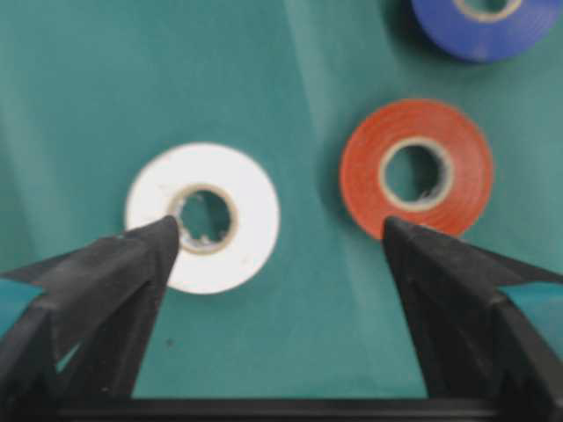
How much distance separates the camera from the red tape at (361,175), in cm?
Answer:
28.2 cm
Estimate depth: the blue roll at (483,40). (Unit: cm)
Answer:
27.4 cm
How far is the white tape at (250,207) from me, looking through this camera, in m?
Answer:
0.284 m
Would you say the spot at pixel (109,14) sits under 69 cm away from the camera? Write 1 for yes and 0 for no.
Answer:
1
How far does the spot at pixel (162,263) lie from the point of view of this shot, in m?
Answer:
0.151 m
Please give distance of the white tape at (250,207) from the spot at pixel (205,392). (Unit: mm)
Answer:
111 mm
